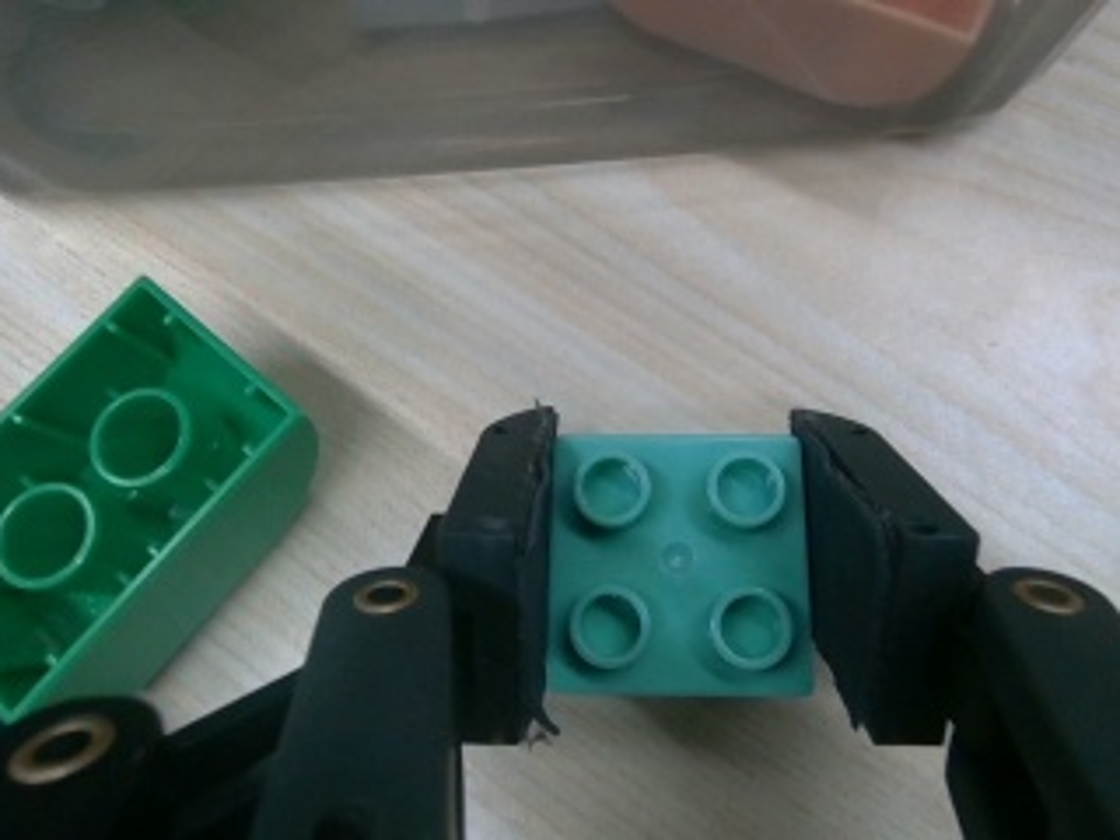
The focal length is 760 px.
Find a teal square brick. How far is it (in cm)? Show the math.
Position in the image: (677, 579)
Edge pixels: (679, 439), (679, 694)
Size in the image = 694 - 439 = 255 px
Real size: about 3.1 cm
Depth = focal length * real size / size in the image = 760 * 3.1 / 255 = 9.2 cm
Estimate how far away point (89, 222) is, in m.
0.133
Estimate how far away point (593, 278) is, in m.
0.125
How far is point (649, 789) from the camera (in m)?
0.103
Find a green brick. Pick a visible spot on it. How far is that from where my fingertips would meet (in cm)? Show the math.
Where the fingertips would meet: pixel (667, 464), depth: about 11.2 cm
Green brick: pixel (61, 558), depth: about 9.8 cm
Forward = object depth - fingertip depth = 9.8 - 11.2 = -1.4 cm
Right of the fingertips: about -8.0 cm
Down from the fingertips: about 1.1 cm
Straight-line distance = sqrt(forward^2 + right^2 + down^2) = sqrt((-1.4)^2 + (-8.0)^2 + 1.1^2) = 8.2 cm
